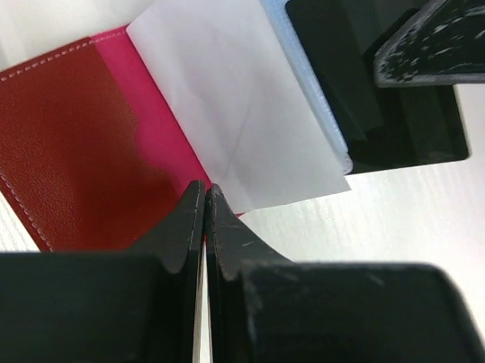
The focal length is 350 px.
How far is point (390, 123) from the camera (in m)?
0.15
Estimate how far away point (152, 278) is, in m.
0.04
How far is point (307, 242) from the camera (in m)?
0.18
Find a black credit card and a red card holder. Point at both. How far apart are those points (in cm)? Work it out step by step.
Black credit card: at (359, 57), depth ≈ 14.5 cm
Red card holder: at (62, 134), depth ≈ 12.7 cm
Difference across the image ≈ 12.0 cm
Depth difference = 14.5 − 12.7 = 1.8 cm
Total distance = √(difference across the image² + depth difference²) = √(12.0² + 1.8²) = 12.1 cm
